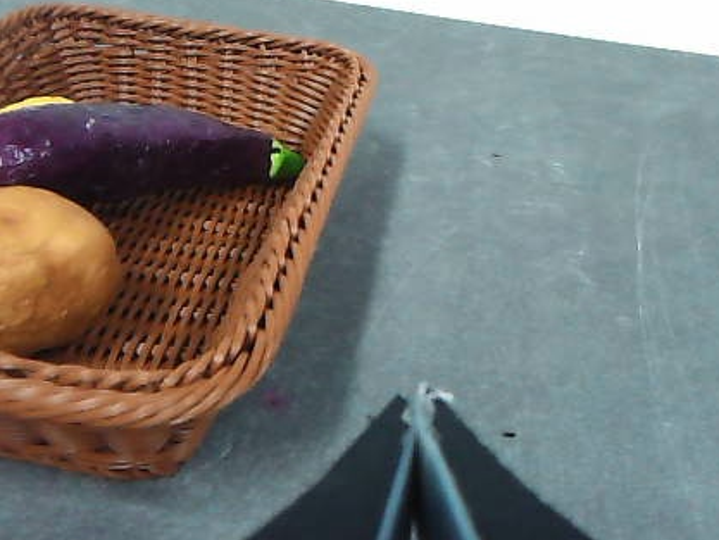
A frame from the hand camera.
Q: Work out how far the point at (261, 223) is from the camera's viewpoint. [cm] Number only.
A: 36.7
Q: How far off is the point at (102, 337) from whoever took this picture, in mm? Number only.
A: 298
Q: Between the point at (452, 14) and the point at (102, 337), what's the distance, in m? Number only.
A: 0.513
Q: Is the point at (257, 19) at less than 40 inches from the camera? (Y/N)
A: Y
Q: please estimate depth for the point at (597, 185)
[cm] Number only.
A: 46.2
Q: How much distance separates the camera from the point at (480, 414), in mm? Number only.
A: 296
